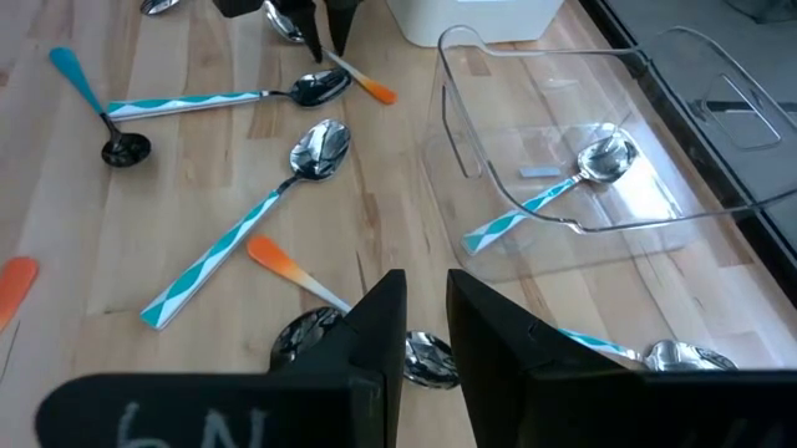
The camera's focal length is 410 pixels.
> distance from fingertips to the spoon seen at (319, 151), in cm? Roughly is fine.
24 centimeters.
